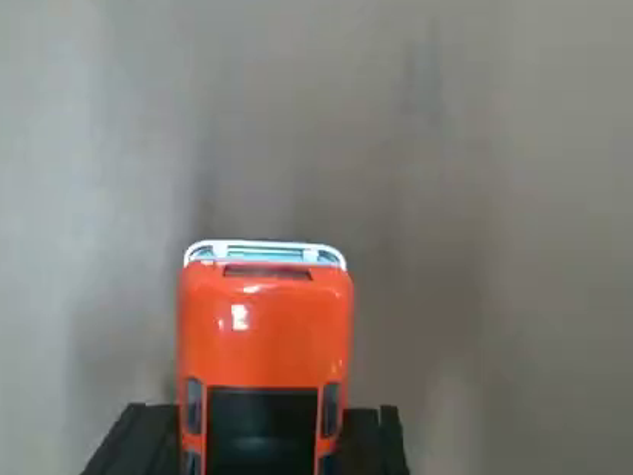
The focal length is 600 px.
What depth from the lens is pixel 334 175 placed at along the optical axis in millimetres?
195

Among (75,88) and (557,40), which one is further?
(557,40)

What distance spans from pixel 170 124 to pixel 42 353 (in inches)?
3.25

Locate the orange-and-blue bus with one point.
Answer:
(262, 389)

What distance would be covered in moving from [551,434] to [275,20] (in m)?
0.17

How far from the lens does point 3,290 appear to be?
0.18 metres

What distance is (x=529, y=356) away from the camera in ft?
0.69

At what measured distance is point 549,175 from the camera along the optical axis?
0.680 ft

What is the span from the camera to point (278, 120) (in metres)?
0.19

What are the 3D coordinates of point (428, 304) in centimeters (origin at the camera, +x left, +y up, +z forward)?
(-3.8, -2.3, 20.2)

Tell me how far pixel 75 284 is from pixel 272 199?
0.07m

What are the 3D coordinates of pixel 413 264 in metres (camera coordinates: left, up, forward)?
(-0.032, -0.009, 0.201)

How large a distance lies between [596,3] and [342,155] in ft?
0.34

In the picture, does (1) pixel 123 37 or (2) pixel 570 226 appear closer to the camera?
(1) pixel 123 37

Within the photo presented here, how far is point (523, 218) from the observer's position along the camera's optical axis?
0.21m

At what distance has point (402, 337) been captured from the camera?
0.20 metres

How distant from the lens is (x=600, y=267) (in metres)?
0.21
